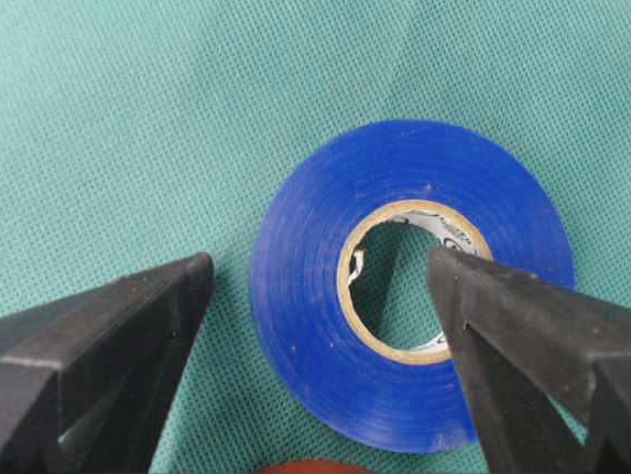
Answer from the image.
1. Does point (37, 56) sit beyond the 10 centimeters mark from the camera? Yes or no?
Yes
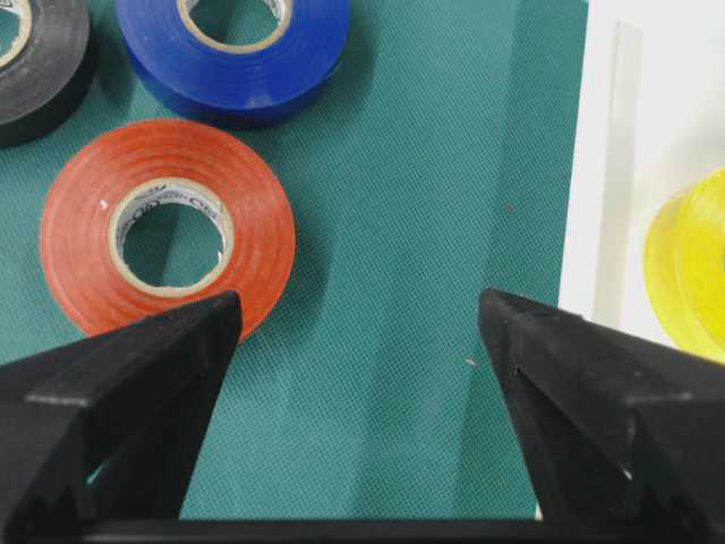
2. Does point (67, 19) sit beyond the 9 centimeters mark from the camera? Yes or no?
Yes
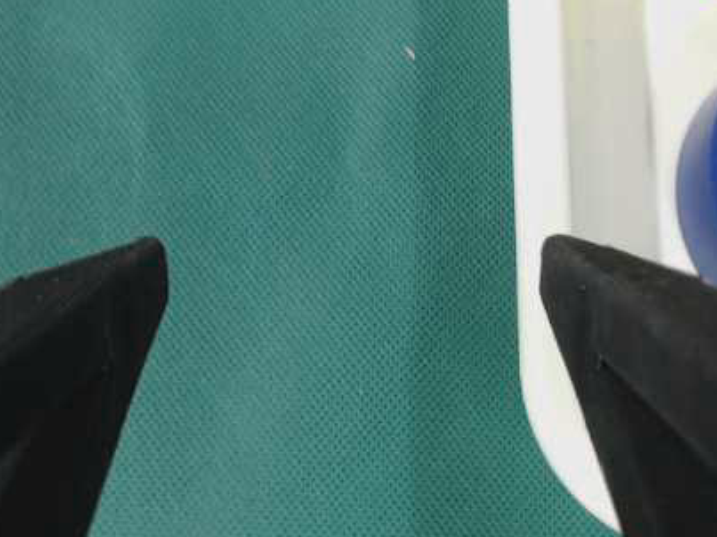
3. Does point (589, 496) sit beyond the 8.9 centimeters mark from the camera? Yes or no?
Yes
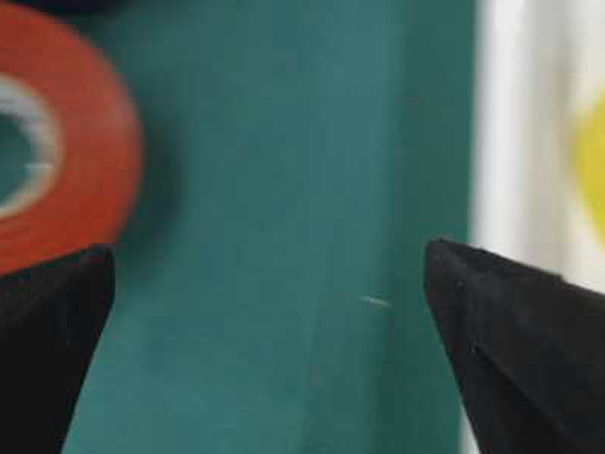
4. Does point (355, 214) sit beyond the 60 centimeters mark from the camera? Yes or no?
No
